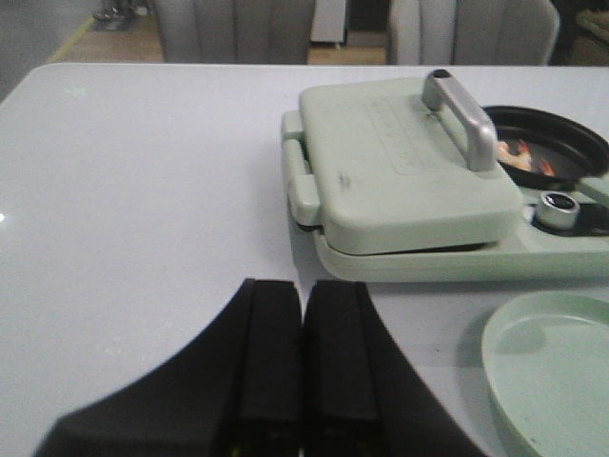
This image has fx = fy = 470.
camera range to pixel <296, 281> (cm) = 43.6
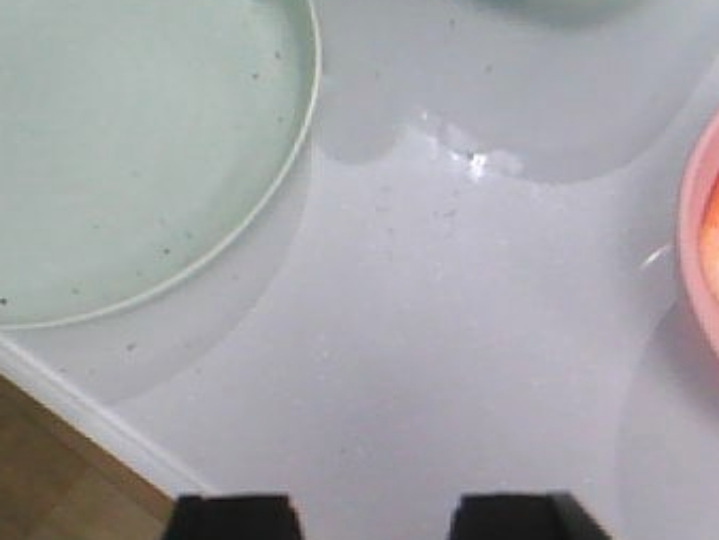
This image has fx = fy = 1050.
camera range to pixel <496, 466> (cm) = 31.2
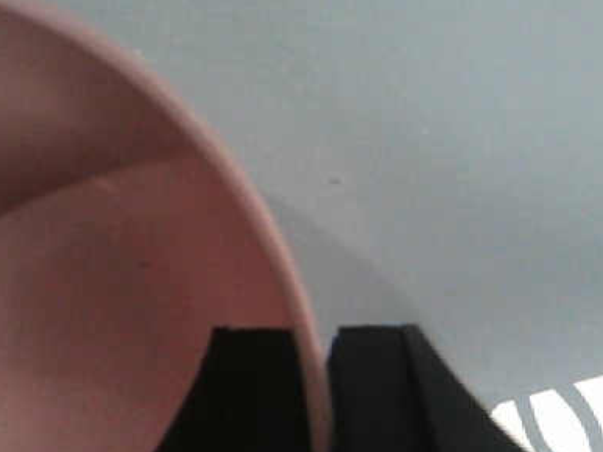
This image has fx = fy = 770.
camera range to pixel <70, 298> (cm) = 16.2
